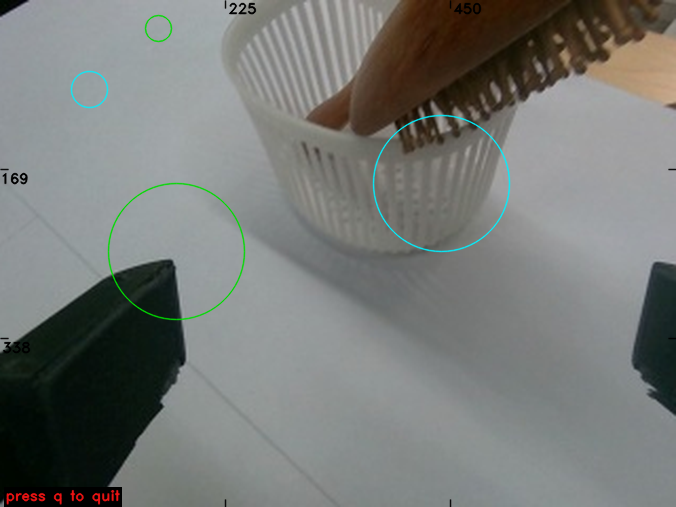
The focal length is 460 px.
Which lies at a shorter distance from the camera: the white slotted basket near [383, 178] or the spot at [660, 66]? The white slotted basket near [383, 178]
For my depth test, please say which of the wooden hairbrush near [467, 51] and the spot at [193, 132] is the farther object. The spot at [193, 132]
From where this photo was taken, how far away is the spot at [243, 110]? 33.2 centimetres
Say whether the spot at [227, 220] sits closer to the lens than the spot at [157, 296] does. No
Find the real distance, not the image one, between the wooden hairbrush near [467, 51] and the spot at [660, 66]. 29.7 centimetres
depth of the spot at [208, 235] 27.8 centimetres
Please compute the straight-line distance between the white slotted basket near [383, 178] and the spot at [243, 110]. 17.8 centimetres
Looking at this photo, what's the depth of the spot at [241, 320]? 24.6 centimetres
